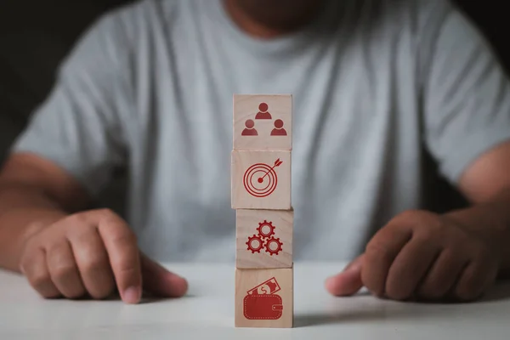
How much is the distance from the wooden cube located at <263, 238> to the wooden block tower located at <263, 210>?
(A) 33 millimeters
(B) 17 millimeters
(B)
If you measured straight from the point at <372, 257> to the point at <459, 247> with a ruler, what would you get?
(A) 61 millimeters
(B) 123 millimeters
(A)
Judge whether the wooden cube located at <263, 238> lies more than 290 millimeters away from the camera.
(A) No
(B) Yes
(B)
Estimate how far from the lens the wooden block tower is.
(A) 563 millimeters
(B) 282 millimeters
(A)
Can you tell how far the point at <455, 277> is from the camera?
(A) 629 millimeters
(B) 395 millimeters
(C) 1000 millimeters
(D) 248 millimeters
(A)
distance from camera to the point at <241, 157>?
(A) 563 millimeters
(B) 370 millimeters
(A)
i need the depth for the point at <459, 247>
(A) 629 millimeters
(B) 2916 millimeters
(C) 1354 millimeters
(A)
